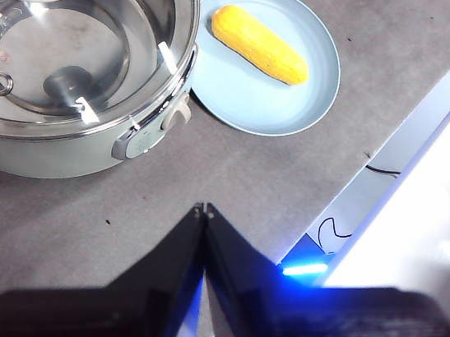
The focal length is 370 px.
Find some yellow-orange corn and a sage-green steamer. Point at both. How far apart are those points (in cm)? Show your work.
Yellow-orange corn: at (257, 43), depth ≈ 43.1 cm
Sage-green steamer: at (67, 151), depth ≈ 27.5 cm
Offset across the image ≈ 20.3 cm
Depth offset = 43.1 - 27.5 = 15.6 cm
Total distance = sqrt(offset across the image^2 + depth offset^2) = sqrt(20.3^2 + 15.6^2) = 25.6 cm
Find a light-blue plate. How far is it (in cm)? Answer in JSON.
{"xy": [263, 103], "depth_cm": 44.2}
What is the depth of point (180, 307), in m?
0.09
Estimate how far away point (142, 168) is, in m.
0.39
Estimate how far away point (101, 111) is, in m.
0.27
